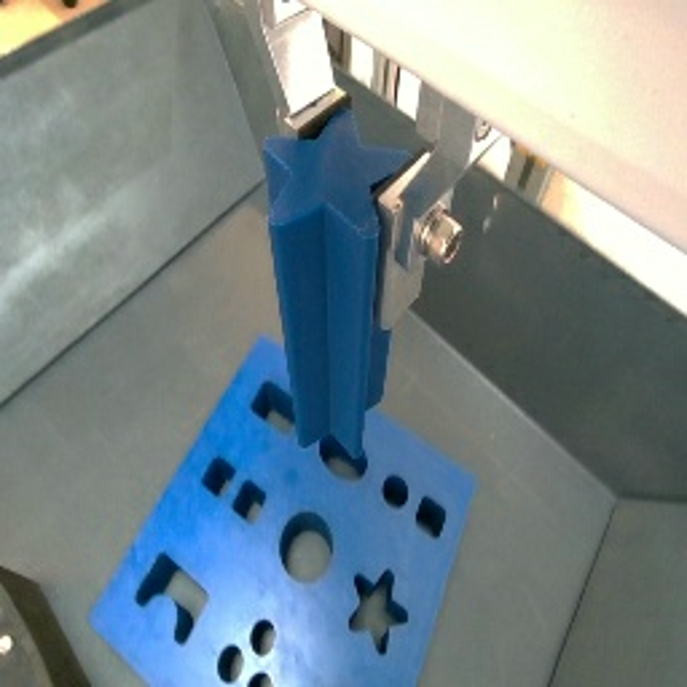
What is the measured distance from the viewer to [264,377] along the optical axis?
0.401m

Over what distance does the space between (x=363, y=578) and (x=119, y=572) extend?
19.2cm

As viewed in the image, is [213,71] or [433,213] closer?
[433,213]

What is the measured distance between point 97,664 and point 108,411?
0.583ft

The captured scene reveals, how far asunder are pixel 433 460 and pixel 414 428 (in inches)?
2.65

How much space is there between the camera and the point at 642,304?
32.1 centimetres

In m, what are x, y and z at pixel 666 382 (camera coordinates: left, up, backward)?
(-0.264, -0.023, -0.331)

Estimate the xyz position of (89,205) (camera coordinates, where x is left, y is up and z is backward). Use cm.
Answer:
(28.0, 11.8, -47.2)

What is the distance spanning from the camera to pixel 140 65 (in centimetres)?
49.9

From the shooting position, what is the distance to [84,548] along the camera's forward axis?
0.380 m

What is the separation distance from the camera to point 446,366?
467mm

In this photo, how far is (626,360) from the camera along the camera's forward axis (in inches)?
13.68

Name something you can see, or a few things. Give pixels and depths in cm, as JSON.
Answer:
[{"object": "board", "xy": [189, 511], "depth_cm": 34.7}]

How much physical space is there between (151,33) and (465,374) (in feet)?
1.578

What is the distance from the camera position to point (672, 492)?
0.366 meters

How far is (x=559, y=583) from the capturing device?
37.6cm

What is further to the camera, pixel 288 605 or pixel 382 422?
pixel 382 422
